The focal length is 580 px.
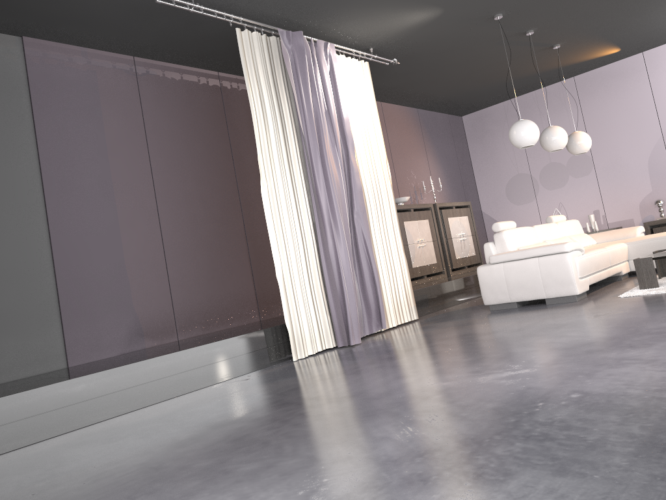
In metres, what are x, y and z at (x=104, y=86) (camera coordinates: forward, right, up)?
(5.17, -2.05, 1.21)

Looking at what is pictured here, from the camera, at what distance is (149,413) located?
11.7 ft

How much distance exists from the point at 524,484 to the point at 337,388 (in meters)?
1.80

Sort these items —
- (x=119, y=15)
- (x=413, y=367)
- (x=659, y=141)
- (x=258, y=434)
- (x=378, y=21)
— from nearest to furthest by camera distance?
(x=258, y=434) → (x=413, y=367) → (x=119, y=15) → (x=378, y=21) → (x=659, y=141)

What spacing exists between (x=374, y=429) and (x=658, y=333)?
1.80 metres

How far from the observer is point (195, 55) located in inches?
224

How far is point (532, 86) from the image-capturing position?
920 cm

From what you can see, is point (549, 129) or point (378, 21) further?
point (549, 129)

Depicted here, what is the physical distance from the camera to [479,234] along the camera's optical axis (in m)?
9.98

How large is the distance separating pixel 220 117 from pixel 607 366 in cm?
463

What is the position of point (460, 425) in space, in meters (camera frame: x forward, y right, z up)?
(2.12, 0.47, -0.75)

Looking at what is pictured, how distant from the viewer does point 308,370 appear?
4.09 m

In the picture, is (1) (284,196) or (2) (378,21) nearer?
(1) (284,196)

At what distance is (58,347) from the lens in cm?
446

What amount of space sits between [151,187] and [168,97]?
977 mm

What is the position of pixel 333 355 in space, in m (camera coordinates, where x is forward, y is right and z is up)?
(4.57, 0.01, -1.06)

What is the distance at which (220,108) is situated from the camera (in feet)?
20.2

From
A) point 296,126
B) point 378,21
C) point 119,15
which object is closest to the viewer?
point 119,15

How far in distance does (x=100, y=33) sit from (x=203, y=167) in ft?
5.08

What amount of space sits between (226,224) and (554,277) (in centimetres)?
320

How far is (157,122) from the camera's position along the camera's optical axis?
551cm

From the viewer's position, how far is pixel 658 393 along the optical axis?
2.06 m
